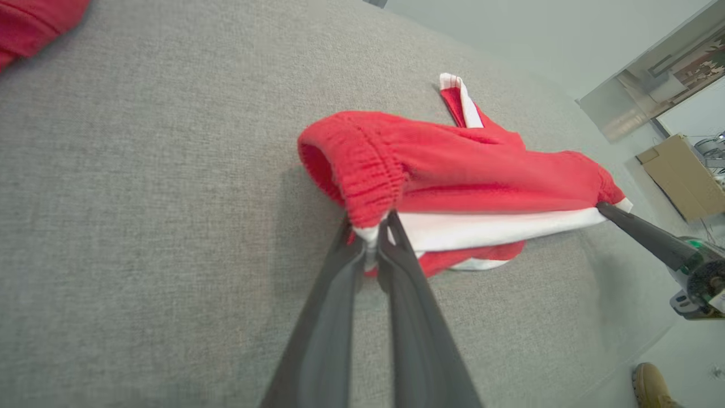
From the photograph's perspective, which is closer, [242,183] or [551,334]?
[242,183]

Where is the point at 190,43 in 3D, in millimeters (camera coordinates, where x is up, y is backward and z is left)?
(101, -179, 114)

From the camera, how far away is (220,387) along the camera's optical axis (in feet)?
0.38

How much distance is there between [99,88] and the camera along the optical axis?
0.14 m

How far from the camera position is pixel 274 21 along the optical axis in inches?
8.98

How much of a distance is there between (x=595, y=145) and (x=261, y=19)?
1.822ft

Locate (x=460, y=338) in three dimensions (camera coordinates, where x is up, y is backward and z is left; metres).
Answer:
(-0.093, -0.177, -0.063)

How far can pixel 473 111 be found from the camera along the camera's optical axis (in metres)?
0.28

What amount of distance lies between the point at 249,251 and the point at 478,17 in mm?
845

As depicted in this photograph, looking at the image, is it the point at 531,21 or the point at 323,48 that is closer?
the point at 323,48

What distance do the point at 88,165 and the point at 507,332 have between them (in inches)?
10.61

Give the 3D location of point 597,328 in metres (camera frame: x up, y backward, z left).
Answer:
(-0.127, -0.254, -0.225)

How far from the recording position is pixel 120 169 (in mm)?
128

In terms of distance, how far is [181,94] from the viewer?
0.521ft

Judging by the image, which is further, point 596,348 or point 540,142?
point 540,142

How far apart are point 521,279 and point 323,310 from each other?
215 mm

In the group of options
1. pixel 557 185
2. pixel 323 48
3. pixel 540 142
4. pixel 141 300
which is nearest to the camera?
pixel 141 300

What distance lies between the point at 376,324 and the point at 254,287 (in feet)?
0.23

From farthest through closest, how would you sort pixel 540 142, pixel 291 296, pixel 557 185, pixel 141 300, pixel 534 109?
pixel 534 109, pixel 540 142, pixel 557 185, pixel 291 296, pixel 141 300

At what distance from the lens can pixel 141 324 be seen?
110mm

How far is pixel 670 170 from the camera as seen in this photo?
1.85 meters

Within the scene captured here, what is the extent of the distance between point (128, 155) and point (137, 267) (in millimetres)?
56

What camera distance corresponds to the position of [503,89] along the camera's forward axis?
1.262 ft
